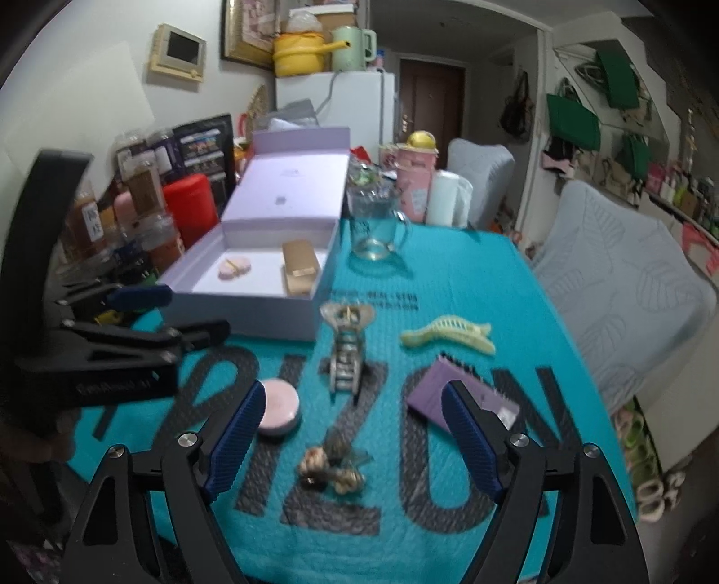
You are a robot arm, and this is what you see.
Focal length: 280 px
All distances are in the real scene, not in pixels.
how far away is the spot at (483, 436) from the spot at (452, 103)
4133 mm.
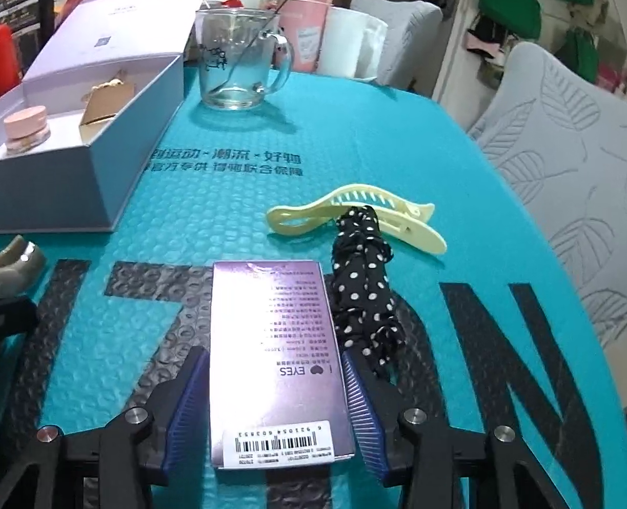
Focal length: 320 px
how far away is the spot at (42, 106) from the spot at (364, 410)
372 mm.
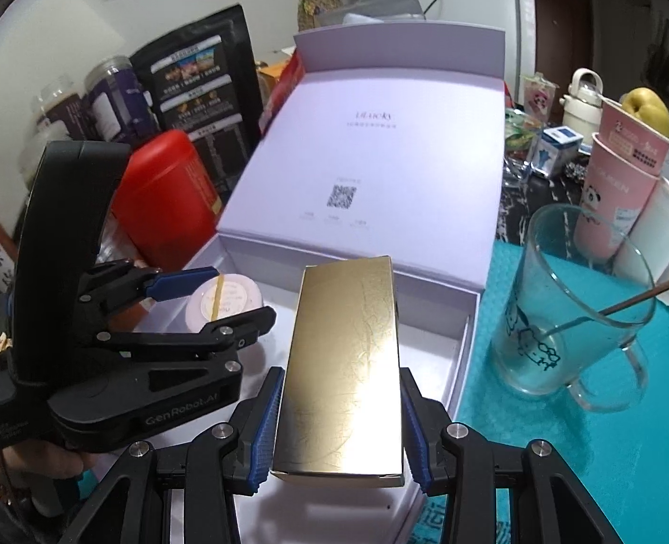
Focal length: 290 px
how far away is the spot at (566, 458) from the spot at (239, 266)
315 mm.
